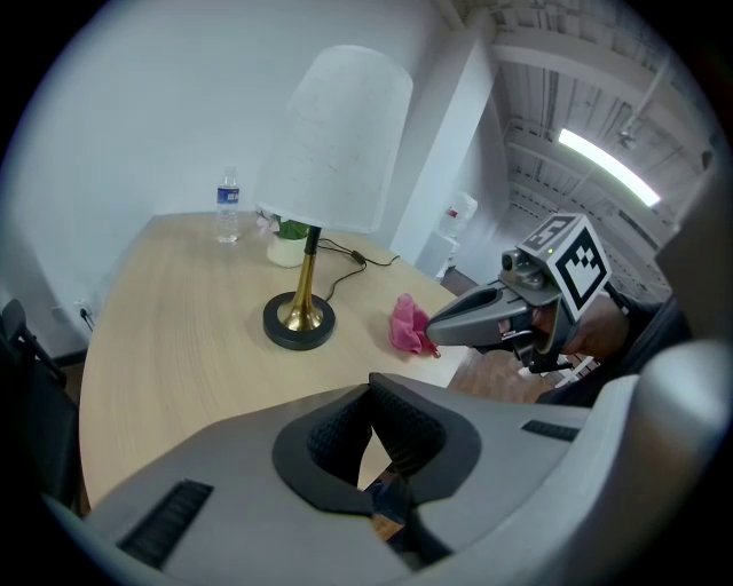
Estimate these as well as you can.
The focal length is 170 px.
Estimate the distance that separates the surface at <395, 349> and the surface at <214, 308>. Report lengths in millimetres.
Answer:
358
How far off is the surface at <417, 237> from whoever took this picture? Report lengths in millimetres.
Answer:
1479
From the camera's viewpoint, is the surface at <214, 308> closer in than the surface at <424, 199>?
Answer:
Yes.
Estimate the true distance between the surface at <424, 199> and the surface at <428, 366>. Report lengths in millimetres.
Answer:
1259
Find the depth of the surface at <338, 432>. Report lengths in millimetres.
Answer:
68
